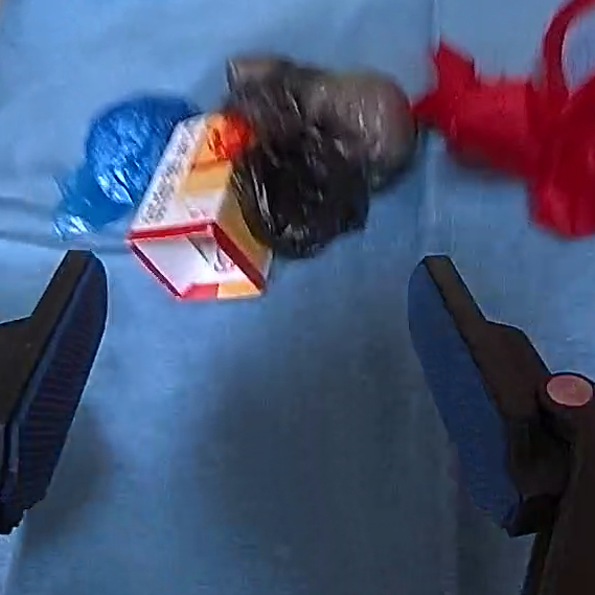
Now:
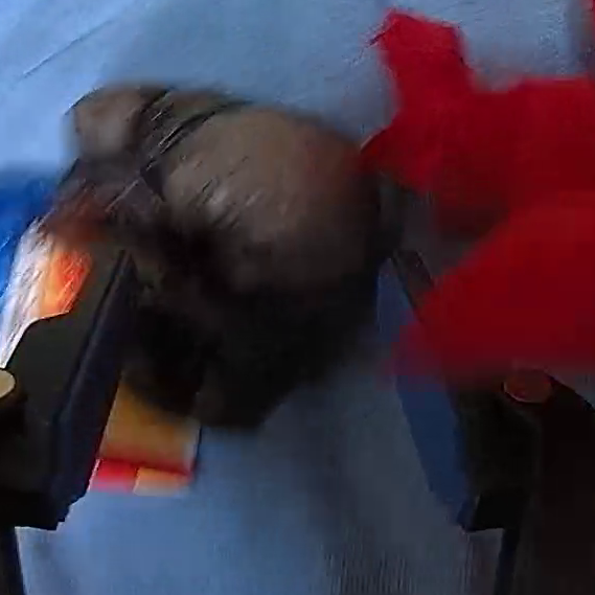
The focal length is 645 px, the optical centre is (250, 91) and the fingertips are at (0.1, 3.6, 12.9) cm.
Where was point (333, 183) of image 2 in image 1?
[398, 114]
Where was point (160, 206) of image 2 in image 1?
[297, 109]
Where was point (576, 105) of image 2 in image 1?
[534, 99]
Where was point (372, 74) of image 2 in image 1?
[422, 69]
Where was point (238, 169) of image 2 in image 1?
[352, 94]
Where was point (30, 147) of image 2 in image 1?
[164, 86]
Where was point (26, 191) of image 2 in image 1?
[178, 102]
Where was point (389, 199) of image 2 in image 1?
[420, 132]
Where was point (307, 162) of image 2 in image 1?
[389, 99]
